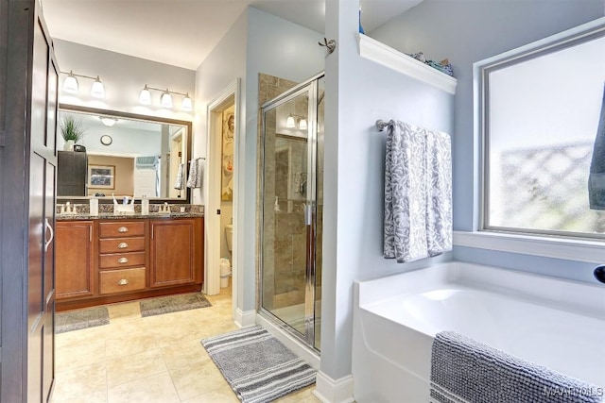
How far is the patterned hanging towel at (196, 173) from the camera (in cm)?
351.5
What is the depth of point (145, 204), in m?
3.422
